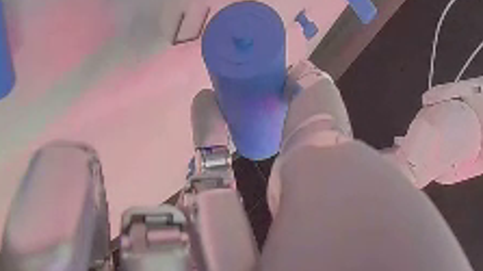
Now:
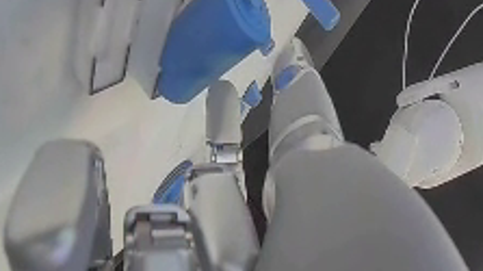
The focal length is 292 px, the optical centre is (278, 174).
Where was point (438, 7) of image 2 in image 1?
[467, 15]
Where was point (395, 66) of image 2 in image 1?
[423, 65]
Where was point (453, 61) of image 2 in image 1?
[478, 68]
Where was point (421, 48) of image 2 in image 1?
[448, 52]
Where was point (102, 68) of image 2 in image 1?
[187, 24]
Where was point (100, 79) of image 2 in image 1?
[183, 32]
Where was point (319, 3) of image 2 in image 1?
out of view
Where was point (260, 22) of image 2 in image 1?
moved
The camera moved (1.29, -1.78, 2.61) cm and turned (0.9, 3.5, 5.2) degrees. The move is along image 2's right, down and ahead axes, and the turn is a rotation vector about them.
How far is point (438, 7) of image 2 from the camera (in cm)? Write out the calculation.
Same point in image 1: (467, 15)
Lens distortion: too large to triangulate
Depth by eye ≈ 59.6 cm
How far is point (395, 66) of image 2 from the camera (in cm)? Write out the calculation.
Same point in image 1: (423, 65)
Lens distortion: too large to triangulate
Depth by eye ≈ 71.1 cm
